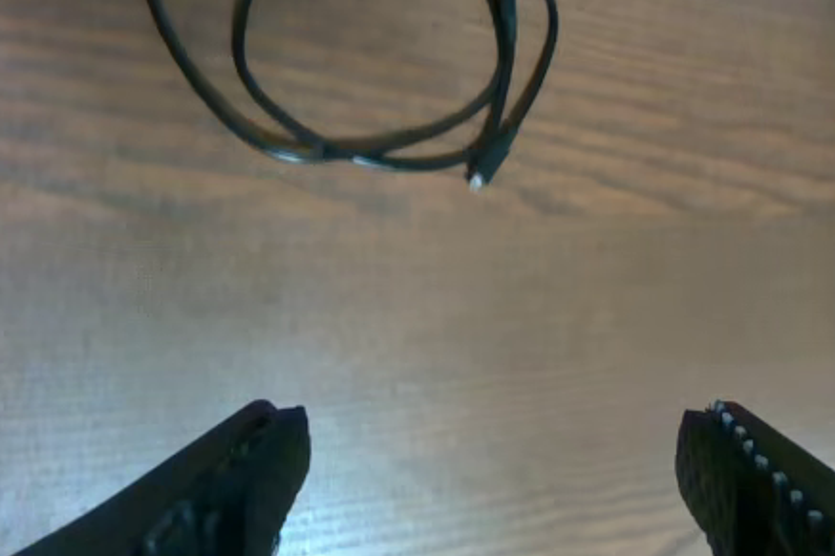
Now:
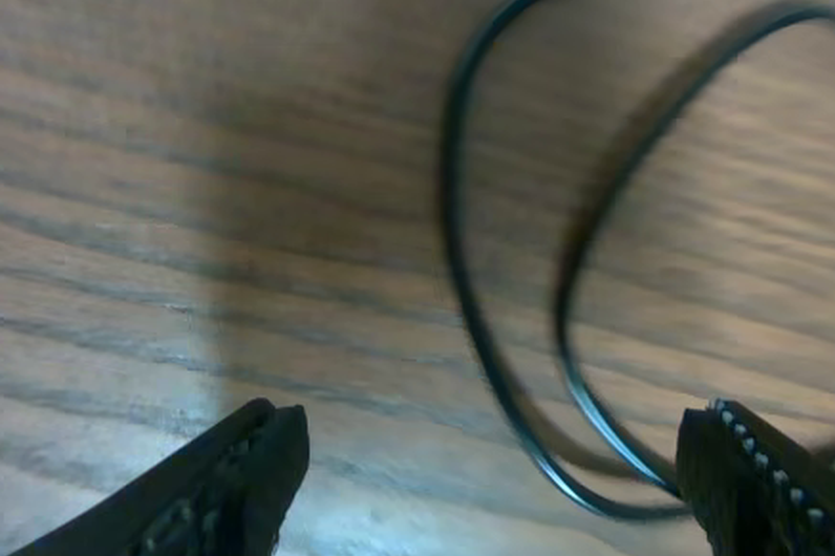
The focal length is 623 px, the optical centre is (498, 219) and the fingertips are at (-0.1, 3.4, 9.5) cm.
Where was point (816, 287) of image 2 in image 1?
[407, 35]
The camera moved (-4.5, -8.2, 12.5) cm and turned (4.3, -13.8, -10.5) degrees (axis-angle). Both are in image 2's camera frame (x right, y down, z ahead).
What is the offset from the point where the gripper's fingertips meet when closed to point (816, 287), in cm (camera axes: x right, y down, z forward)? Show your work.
In image 1: (407, 35)
Lens distortion: small
With the camera's turn undone = (407, 35) rotated by (-4.3, 13.8, 10.5) degrees = (588, 85)
Disparity in x = 588 − 816 = -228 px
Pixels from centre = 588 − 498 = 90 px
Depth = (focal length × move right − pixels from centre × move ahead) ÷ disparity = (623 × (-4.5) − 90 × 12.5) ÷ (-228) = (-2803.5 − 1125) ÷ (-228) = -3928.5 ÷ (-228) = 17.2 cm
Right of the camera = (x − centre x) × depth ÷ focal length = (816 − 498) × 17.2 ÷ 623 = 8.8 cm
Down from the camera = (y − centre y) × depth ÷ focal length = (287 − 219) × 17.2 ÷ 623 = 1.9 cm
From the fingertips = (right, down, depth) − fingertips = (8.8, 1.9, 17.2) − (-0.1, 3.4, 9.5) = (8.9, -1.5, 7.7) cm
Would closing now pinch that exact spot? no
